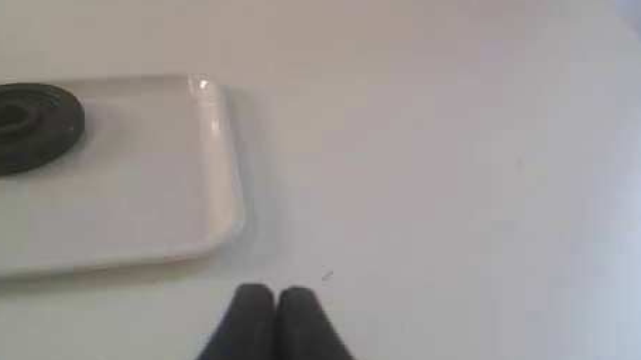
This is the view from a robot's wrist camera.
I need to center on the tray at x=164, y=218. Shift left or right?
left

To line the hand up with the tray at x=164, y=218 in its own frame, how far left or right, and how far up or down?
59 mm to the left and 106 mm down

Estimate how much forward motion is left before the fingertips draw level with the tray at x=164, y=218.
257 mm

